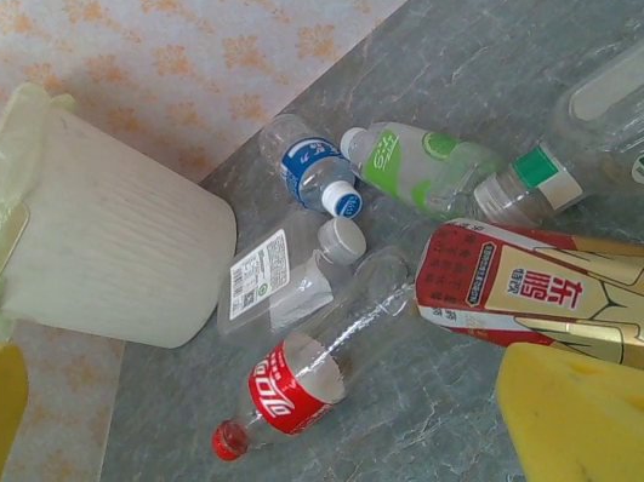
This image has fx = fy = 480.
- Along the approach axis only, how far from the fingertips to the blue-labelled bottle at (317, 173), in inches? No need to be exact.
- Ignoring sideways offset, the blue-labelled bottle at (317, 173) is ahead of the fingertips along the gripper's pointing direction by 13 in.
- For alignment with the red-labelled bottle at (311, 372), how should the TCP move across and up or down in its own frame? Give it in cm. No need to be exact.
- The alignment correction needed for the red-labelled bottle at (311, 372) in gripper coordinates is 4 cm to the right and 21 cm down.
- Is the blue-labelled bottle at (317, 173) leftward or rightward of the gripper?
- In the photo, the blue-labelled bottle at (317, 173) is found to the right of the gripper.
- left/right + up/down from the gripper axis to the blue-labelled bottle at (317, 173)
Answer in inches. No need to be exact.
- Aligning the claw with the blue-labelled bottle at (317, 173) in gripper coordinates takes 2 in to the right and 4 in down.
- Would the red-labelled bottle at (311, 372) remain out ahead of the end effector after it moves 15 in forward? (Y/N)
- N.
